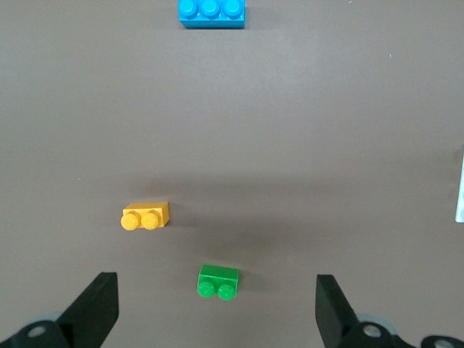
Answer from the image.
**How much further along its pointing direction must the tool tip go to reach the level of the yellow block? Measure in m.**
0.334

**Relative to where the hand is now, is the green brick left or right?**
left

**The yellow block right of the gripper?**
Nope

